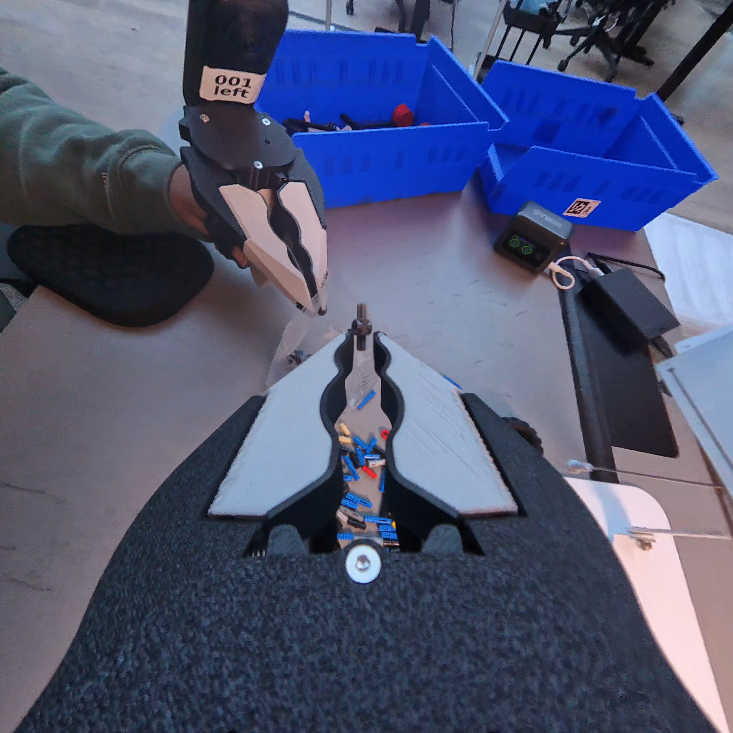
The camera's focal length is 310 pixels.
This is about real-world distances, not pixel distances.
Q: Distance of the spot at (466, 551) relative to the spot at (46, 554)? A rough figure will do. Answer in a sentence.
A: The 3D distance between the spot at (46, 554) and the spot at (466, 551) comes to 31 cm.
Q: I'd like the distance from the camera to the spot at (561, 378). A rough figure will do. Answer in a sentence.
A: The distance between the camera and the spot at (561, 378) comes out to 36 cm.
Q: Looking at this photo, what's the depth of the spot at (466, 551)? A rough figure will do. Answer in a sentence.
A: The distance between the camera and the spot at (466, 551) comes out to 6 cm.
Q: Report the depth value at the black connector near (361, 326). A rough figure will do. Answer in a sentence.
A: The black connector near (361, 326) has a depth from the camera of 15 cm.
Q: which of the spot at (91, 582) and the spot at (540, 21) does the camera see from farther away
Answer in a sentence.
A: Between the spot at (91, 582) and the spot at (540, 21), the more distant from the lens is the spot at (540, 21).
